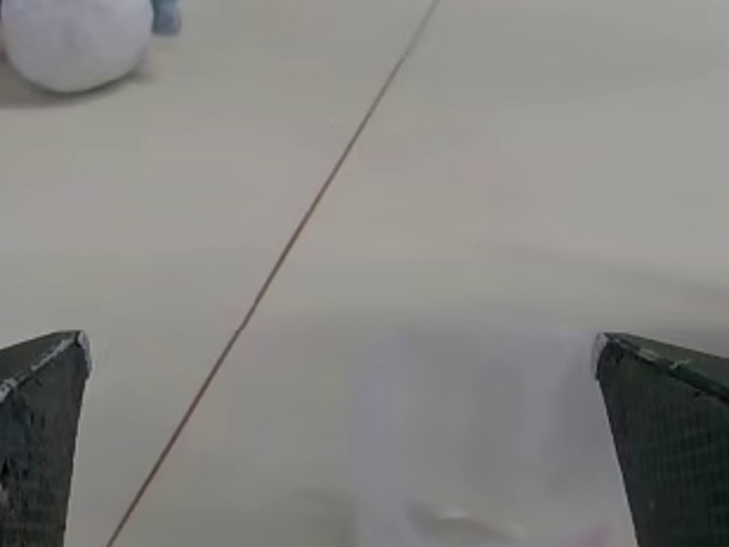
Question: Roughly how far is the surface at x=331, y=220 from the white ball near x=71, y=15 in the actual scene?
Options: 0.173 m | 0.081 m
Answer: 0.173 m

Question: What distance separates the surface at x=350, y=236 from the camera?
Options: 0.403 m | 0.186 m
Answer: 0.403 m

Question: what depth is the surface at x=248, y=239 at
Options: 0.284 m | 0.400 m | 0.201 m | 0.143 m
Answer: 0.400 m

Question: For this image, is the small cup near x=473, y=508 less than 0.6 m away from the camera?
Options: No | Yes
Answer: Yes

